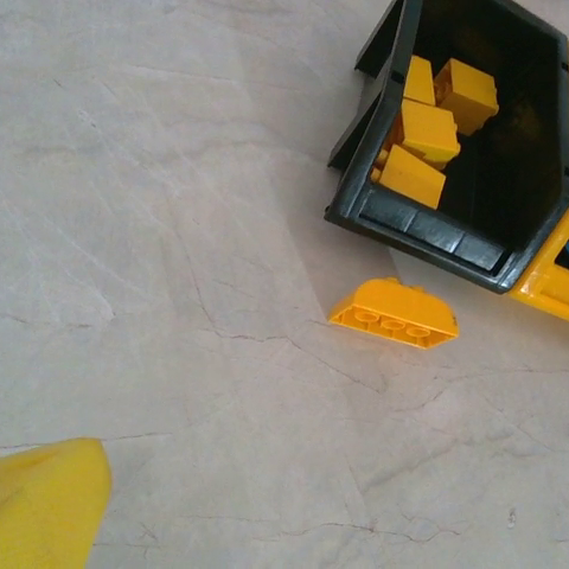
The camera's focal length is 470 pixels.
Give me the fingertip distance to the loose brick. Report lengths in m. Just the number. 0.145
